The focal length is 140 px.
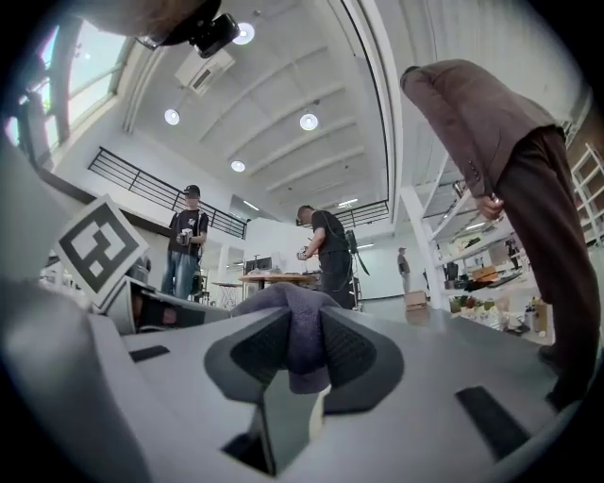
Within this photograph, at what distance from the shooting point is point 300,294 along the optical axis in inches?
4.20

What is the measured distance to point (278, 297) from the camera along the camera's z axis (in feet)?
0.357

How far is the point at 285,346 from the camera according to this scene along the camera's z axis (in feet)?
0.318

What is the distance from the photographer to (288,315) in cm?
10.0

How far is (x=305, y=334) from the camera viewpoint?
0.098 meters

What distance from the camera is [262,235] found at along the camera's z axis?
4.790 m

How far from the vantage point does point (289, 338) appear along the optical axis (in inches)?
3.87

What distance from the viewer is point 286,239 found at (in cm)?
440.6
